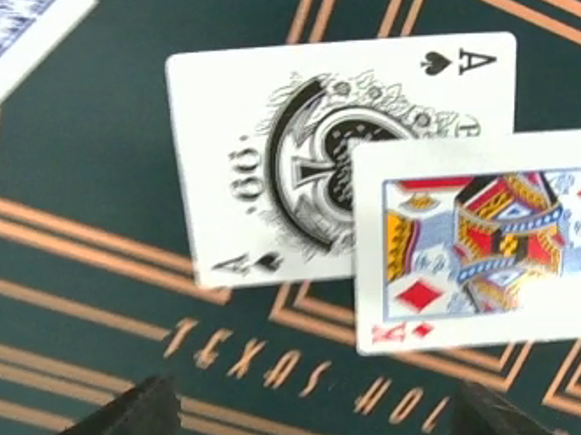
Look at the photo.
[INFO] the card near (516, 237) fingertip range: 0.08 m.
